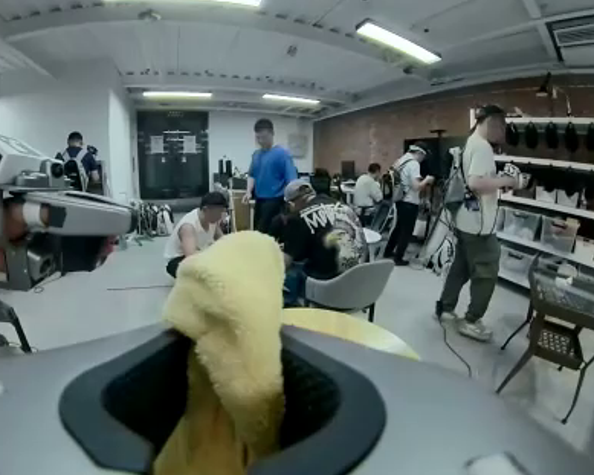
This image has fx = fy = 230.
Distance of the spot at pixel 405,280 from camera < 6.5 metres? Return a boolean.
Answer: true
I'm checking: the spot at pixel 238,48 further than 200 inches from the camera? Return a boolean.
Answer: false
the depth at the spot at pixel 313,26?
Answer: 2197 millimetres
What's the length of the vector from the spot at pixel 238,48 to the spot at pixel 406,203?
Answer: 3158 millimetres
